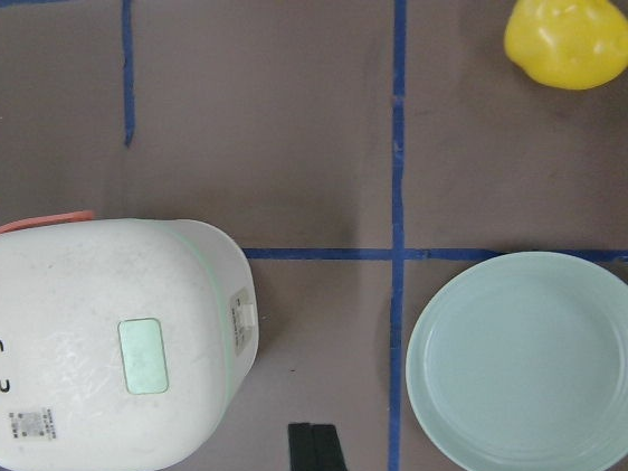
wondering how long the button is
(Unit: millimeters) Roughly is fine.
The estimate for the length of the button is 45 mm.

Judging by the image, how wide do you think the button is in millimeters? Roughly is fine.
The button is roughly 25 mm across.

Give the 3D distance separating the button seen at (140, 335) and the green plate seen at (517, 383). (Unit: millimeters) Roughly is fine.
In the real scene, the button seen at (140, 335) and the green plate seen at (517, 383) are separated by 327 mm, point to point.

